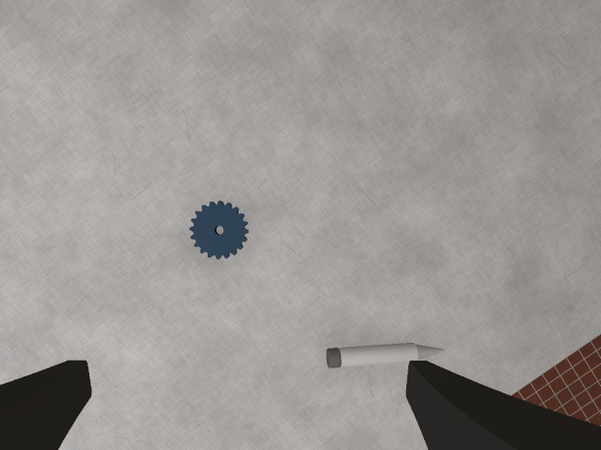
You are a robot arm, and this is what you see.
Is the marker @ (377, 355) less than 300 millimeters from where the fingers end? yes
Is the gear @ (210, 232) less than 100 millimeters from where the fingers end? no
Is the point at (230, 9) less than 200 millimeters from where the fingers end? no
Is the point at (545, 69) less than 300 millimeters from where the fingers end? no
